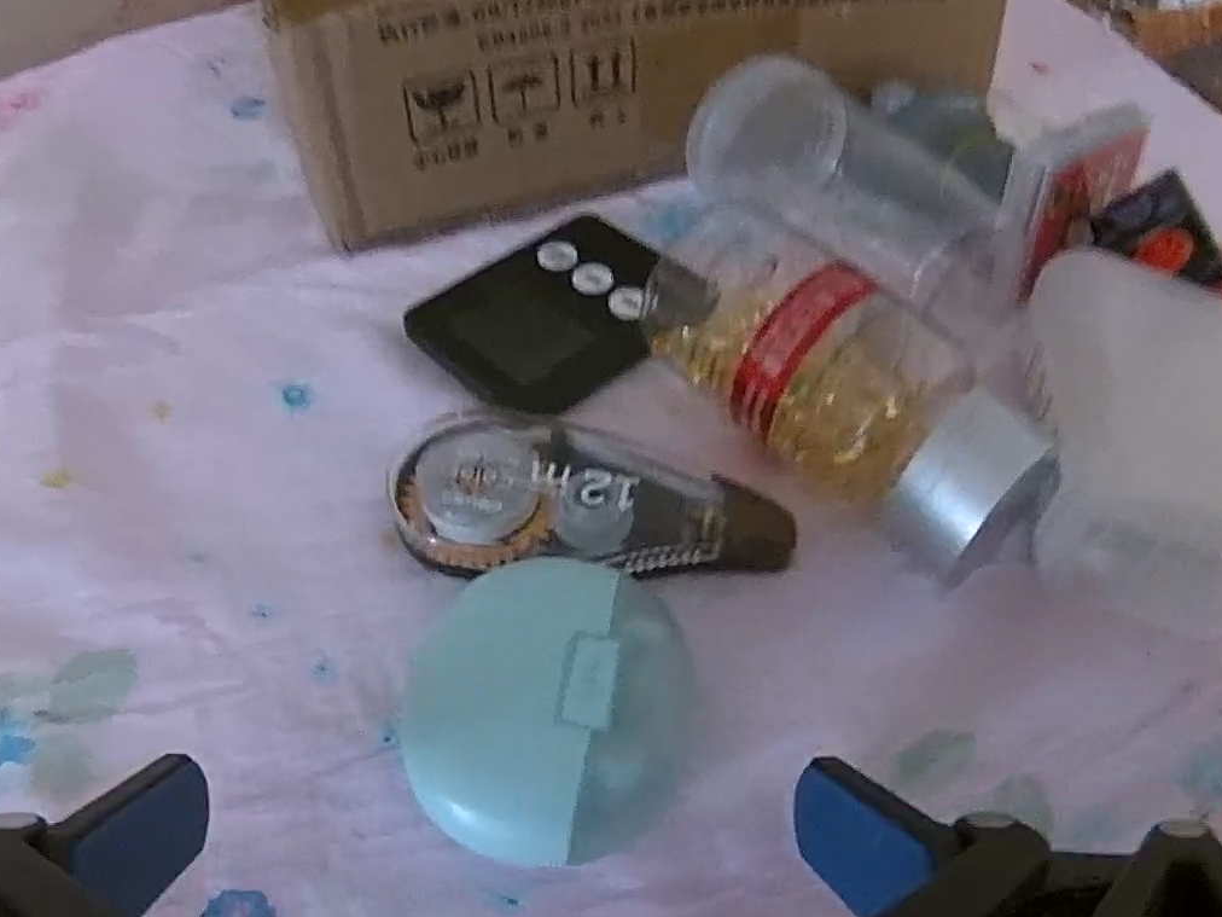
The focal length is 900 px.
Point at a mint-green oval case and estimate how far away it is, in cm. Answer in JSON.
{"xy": [542, 712], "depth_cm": 14.6}
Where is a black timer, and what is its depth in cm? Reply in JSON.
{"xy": [533, 326], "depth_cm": 22.1}
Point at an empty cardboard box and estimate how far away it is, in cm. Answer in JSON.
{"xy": [611, 18], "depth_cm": 21.4}
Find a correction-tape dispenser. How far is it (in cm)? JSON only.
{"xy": [575, 499], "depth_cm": 18.5}
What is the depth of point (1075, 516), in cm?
15.5
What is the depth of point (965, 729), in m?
0.159
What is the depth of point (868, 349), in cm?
16.4
